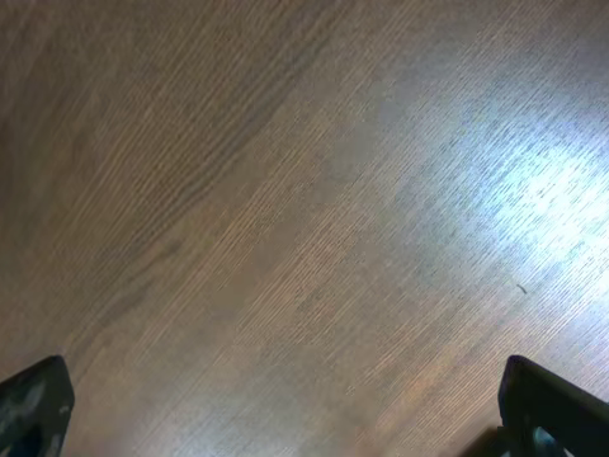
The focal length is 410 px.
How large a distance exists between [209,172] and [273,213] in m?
0.051

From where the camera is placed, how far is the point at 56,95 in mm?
250

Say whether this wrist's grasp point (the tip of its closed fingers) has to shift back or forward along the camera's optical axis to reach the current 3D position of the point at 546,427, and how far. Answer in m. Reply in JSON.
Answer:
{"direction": "back", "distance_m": 0.018}

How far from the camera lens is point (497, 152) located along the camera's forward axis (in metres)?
0.286

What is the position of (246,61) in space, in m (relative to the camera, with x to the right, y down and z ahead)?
(-0.036, -0.104, 0.254)

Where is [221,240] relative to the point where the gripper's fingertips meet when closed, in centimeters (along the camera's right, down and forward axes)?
(-5.5, -2.6, 19.4)

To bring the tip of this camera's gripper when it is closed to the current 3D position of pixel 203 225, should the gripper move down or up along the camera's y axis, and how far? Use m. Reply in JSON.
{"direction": "up", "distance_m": 0.037}

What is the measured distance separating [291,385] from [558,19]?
0.318m

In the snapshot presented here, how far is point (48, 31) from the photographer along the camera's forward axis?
0.238 metres

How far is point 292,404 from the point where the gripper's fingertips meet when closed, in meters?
0.268

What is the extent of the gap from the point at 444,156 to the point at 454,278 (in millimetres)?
94

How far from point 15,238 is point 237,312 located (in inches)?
6.42

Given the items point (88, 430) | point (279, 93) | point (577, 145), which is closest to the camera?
point (279, 93)

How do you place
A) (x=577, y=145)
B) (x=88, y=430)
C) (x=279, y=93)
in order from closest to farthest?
(x=279, y=93), (x=577, y=145), (x=88, y=430)

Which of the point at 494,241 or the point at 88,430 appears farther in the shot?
the point at 88,430

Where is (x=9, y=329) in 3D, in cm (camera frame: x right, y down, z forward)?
(-22.0, 7.5, 29.7)

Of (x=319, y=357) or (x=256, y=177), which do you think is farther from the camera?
(x=319, y=357)

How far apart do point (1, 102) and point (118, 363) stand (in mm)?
200

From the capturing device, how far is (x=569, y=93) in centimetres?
27.7

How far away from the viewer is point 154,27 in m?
0.243

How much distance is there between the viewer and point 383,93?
0.267 metres

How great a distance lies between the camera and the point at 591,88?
10.92 inches

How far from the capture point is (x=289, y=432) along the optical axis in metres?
0.348

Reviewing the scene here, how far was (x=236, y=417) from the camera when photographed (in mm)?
339

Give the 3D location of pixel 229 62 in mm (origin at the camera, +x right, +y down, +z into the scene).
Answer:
(-47, -103, 253)

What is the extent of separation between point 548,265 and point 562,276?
16 millimetres

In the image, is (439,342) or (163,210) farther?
(439,342)
